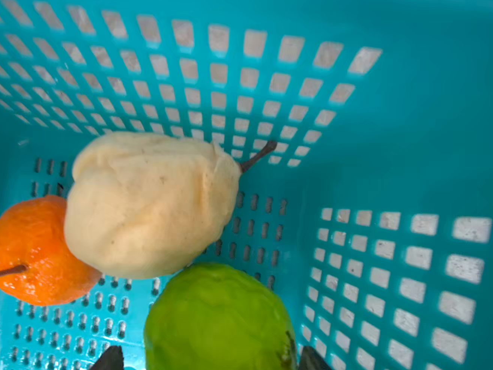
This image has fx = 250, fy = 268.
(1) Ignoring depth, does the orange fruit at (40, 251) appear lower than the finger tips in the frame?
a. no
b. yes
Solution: a. no
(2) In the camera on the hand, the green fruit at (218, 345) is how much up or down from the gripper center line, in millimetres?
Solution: 9 millimeters up.
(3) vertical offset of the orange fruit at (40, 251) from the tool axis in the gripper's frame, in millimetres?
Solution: 17 millimeters up.
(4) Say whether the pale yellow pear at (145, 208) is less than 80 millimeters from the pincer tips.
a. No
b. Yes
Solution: b. Yes
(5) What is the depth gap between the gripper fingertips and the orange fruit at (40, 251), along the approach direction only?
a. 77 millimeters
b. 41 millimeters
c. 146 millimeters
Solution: b. 41 millimeters
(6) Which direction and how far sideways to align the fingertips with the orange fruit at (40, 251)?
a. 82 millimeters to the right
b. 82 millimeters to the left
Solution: b. 82 millimeters to the left
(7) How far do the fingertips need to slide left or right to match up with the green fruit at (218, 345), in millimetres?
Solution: 3 millimeters to the right.
